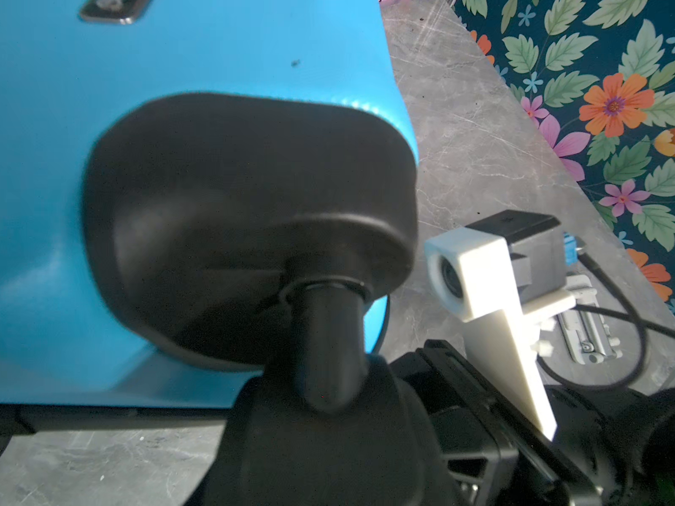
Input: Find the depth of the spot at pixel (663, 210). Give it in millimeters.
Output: 431
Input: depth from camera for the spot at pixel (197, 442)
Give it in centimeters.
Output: 8.1
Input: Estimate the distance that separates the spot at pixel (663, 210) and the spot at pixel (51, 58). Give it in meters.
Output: 0.664
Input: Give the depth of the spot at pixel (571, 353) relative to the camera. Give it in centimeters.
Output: 39.6
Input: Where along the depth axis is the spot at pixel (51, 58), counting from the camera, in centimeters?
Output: 5.8
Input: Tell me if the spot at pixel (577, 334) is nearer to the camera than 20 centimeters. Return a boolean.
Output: false
